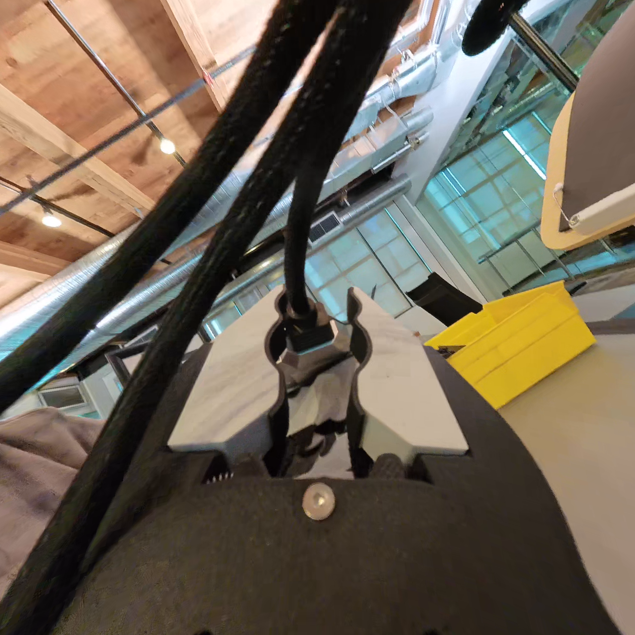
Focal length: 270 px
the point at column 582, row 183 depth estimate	31.4 cm
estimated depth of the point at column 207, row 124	269.5 cm
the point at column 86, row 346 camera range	358.7 cm
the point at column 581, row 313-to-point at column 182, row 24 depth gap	118.8 cm
